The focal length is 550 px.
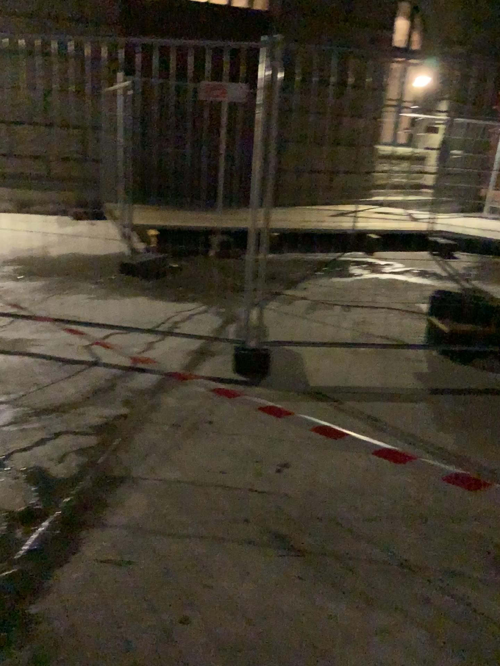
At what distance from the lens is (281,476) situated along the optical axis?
2436 millimetres

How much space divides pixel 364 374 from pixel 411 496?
50.9 inches

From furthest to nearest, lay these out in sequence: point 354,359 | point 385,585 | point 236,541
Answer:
point 354,359 → point 236,541 → point 385,585

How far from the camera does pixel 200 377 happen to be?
339cm

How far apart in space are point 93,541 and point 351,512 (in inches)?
39.1

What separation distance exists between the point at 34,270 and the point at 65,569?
8.03 ft

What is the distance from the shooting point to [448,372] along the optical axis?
365cm

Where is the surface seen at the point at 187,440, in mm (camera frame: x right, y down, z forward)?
(-299, 554, 2689)

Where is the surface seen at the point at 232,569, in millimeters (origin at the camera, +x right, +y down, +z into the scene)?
(-58, 825, 1870)

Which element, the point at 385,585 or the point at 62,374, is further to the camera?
the point at 62,374

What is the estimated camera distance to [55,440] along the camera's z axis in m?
2.60

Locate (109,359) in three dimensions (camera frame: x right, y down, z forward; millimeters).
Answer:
(-906, 216, 3594)

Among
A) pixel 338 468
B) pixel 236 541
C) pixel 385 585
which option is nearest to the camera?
pixel 385 585

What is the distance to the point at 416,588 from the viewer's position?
185cm

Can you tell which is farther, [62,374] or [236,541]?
[62,374]

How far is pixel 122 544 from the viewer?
6.45 feet

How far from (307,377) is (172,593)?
1946 millimetres

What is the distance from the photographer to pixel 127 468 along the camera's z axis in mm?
2426

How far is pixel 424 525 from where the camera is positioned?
85.2 inches

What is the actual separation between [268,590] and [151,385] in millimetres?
1681

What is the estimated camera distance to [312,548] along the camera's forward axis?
2.00m

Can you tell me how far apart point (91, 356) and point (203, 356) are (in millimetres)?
725
